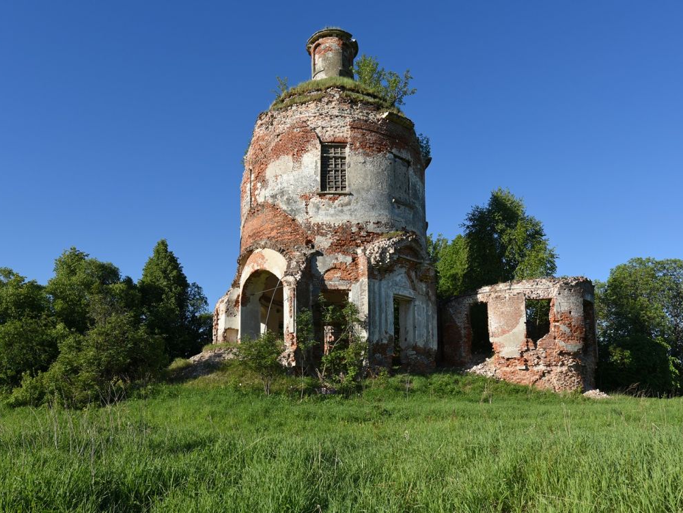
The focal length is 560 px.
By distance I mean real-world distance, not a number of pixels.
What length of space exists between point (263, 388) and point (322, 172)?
6.94 metres

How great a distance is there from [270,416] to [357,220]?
7.49 metres

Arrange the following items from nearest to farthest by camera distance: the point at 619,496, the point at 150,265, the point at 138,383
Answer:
1. the point at 619,496
2. the point at 138,383
3. the point at 150,265

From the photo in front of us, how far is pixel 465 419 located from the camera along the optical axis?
9927 mm

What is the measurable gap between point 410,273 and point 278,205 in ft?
14.4

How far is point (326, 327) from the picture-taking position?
50.7 feet

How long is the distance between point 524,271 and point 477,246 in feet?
8.33

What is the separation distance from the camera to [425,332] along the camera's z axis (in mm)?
16716

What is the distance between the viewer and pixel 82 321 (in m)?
16.4

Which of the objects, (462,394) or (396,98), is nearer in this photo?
(462,394)

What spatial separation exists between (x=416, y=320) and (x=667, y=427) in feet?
29.9

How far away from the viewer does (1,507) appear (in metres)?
4.46

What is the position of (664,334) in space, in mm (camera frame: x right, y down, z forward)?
(15490, 3719, 27091)

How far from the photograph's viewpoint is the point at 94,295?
17744mm

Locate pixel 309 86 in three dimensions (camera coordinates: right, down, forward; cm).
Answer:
(-104, -546, 1817)

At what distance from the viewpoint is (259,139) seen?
59.8ft

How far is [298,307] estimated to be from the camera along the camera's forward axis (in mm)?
14853

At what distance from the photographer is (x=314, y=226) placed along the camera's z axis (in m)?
16.3

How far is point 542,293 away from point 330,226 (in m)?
6.78

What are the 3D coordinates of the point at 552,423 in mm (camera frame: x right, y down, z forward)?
(3489, 2753, 9348)

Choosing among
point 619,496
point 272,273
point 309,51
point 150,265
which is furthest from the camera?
point 150,265

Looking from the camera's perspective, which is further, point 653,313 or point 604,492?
point 653,313

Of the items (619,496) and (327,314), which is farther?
(327,314)
